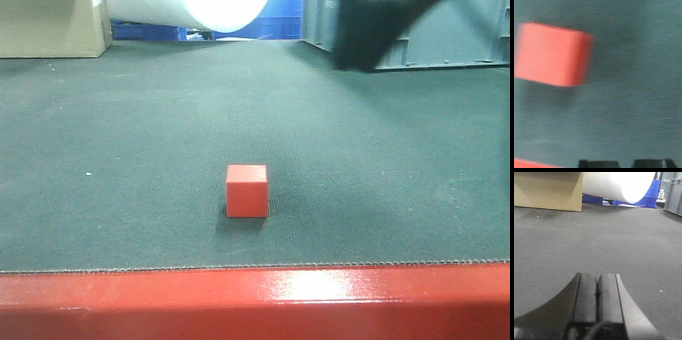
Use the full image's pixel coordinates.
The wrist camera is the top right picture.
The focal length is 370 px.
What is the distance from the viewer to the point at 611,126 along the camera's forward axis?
0.831ft

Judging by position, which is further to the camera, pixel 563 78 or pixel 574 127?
pixel 574 127

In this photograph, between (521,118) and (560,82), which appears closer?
(560,82)

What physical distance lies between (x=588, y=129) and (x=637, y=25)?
79mm

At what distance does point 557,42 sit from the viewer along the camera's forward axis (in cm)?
23.0

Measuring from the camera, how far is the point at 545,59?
0.23 m

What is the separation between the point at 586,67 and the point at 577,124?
4.0 cm

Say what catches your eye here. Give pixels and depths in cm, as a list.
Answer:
- blurred block (549, 54): 23.0 cm

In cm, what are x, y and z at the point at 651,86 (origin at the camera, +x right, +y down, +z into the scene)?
(3.6, 0.2, 24.7)

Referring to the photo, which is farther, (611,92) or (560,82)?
(611,92)

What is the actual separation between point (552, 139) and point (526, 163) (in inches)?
0.99

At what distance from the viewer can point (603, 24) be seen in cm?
25.3

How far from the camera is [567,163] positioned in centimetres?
26.0

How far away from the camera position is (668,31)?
243 mm

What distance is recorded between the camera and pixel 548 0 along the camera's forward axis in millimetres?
261

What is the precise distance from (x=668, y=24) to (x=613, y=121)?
7.5 cm

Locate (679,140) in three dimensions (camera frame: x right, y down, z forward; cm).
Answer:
(5.4, 3.8, 24.3)

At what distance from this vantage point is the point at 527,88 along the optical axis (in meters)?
0.27
